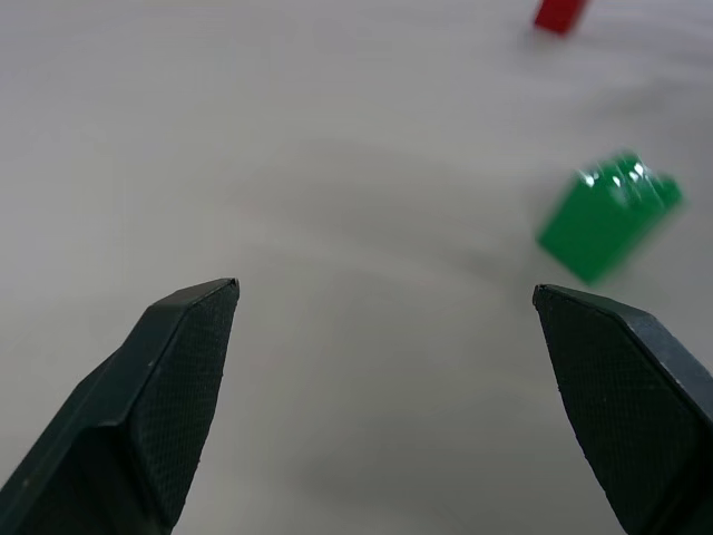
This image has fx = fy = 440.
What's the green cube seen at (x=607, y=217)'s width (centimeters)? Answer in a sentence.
The true width of the green cube seen at (x=607, y=217) is 4 centimeters.
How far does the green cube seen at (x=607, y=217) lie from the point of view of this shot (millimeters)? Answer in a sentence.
The z-distance from the camera to the green cube seen at (x=607, y=217) is 170 millimeters.
